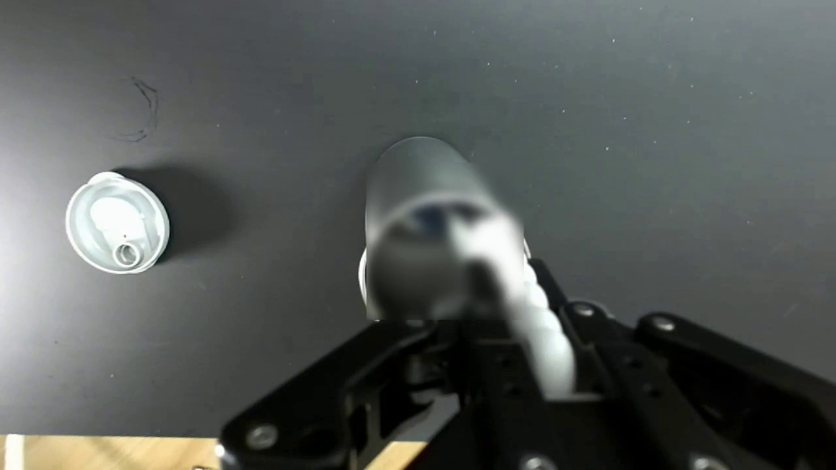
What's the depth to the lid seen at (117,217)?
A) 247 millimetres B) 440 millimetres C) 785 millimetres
B
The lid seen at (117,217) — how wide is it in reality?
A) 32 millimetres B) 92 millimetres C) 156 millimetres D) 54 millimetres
B
